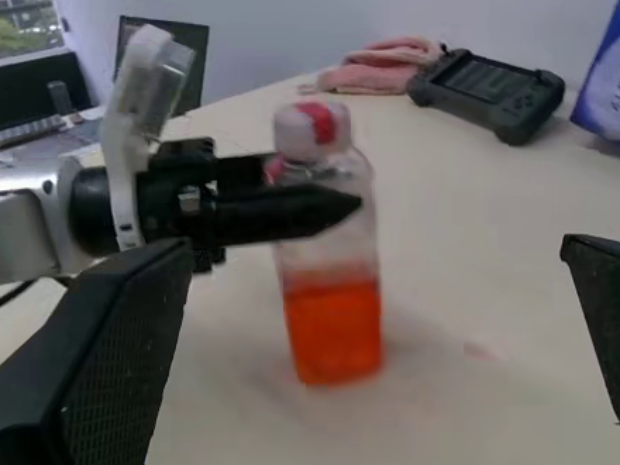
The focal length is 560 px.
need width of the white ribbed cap 3.5 cm.
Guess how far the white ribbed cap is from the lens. 25.6 cm.
